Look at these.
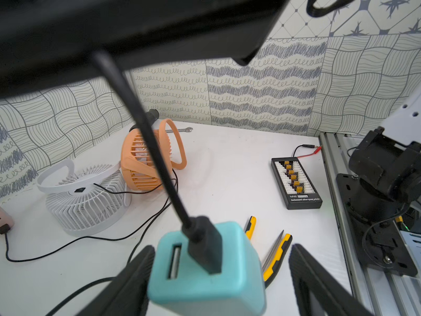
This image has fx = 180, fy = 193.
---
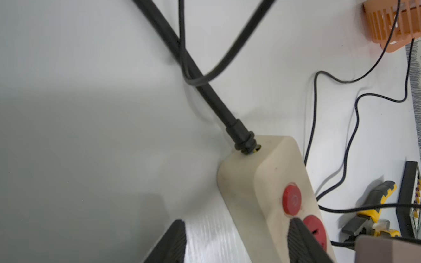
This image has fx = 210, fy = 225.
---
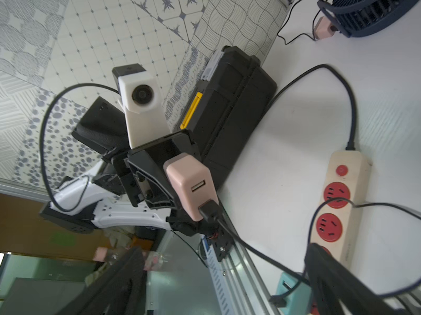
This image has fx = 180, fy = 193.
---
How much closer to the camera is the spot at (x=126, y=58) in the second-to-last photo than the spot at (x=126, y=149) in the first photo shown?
26.0 cm.

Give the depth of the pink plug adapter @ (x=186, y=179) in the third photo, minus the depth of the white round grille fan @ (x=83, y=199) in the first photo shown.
-20.4 cm.

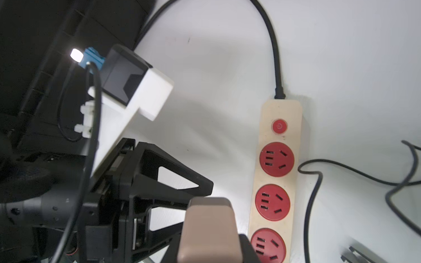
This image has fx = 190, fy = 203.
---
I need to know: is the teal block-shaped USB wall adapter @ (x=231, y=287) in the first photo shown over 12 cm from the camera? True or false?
False.

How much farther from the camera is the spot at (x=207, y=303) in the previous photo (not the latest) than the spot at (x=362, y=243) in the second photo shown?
38.5 cm.

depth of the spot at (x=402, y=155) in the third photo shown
22.3 cm.

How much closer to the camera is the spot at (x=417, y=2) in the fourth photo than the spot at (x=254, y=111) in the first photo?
39.0 cm.

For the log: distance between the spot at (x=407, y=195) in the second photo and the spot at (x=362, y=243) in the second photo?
40.7 cm.

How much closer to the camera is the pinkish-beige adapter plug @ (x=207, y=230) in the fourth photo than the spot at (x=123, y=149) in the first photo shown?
27.5 cm.

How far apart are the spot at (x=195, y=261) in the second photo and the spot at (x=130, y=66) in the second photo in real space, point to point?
9.5 cm.

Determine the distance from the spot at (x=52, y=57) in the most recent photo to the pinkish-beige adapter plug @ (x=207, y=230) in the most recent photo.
31.7 cm.

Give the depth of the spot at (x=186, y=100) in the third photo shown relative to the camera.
71.4 cm.

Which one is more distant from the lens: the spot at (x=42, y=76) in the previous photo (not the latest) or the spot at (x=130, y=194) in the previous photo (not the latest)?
The spot at (x=42, y=76) in the previous photo (not the latest).

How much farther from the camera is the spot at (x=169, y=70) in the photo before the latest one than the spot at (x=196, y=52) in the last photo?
33.5 cm.

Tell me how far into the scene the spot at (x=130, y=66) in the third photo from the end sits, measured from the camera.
9.9 cm.

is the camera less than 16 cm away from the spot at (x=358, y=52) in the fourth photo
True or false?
False.

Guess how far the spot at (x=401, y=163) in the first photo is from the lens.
21.2 cm.

